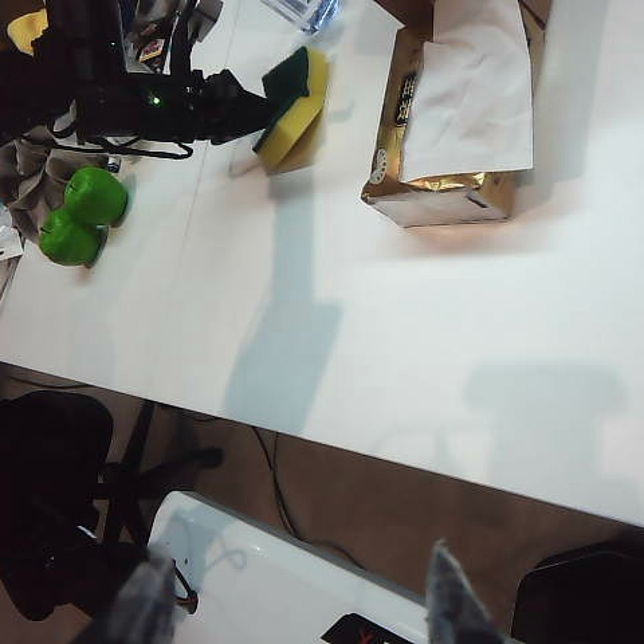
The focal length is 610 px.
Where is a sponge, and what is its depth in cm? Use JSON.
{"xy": [295, 83], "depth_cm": 59.5}
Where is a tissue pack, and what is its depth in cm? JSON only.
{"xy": [468, 197], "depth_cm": 39.3}
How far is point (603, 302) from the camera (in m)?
0.357
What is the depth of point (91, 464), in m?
1.911
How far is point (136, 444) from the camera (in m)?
2.136
